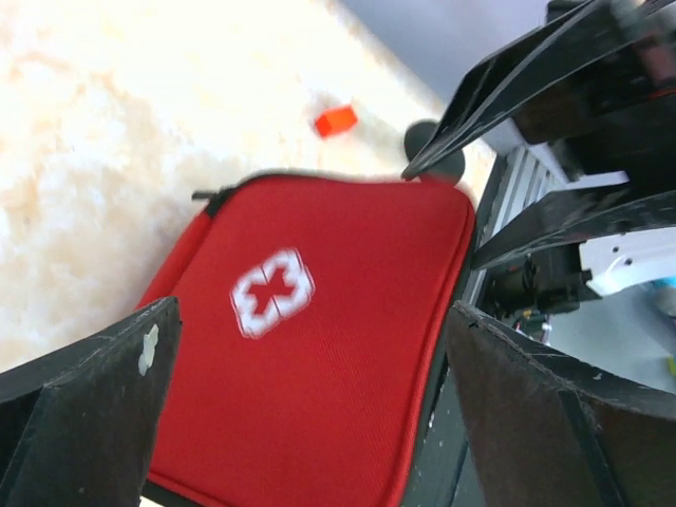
Input: Say how much deeper the spot at x=184, y=31 sits than the spot at x=549, y=239. Write numbers in words.
Output: twenty-nine centimetres
Input: From the camera's viewpoint, is the spot at x=618, y=329 closer in than the spot at x=302, y=302? Yes or no?
Output: no
Input: How far do you reckon the spot at x=603, y=158 is from the spot at x=549, y=239? Write numbers in words.
Output: five centimetres
Input: Okay, the spot at x=603, y=158 versus the spot at x=183, y=313: which one's closer to the camera?
Output: the spot at x=603, y=158
